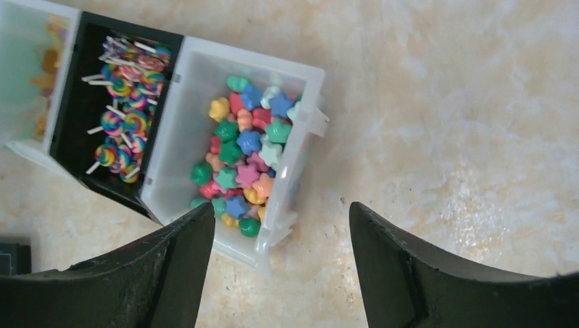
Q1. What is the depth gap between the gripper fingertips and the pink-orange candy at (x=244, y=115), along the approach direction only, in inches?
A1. 5.4 in.

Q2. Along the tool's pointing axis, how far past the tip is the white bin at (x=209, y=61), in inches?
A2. 5.9 in in the pointing direction.

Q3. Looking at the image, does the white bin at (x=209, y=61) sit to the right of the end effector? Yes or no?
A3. No

